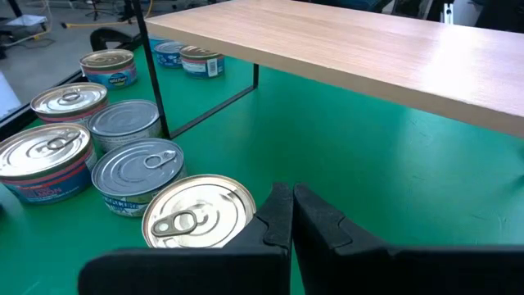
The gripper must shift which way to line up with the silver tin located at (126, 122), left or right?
left
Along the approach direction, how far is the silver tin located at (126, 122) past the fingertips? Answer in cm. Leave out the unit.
23.1
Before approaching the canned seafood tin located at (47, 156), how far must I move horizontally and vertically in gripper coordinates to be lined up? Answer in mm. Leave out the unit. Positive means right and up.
(-236, -43)
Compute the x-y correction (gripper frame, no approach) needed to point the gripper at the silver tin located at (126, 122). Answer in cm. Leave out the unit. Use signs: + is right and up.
(-18.7, -2.6)
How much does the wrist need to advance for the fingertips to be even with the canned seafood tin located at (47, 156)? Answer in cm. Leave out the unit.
15.6
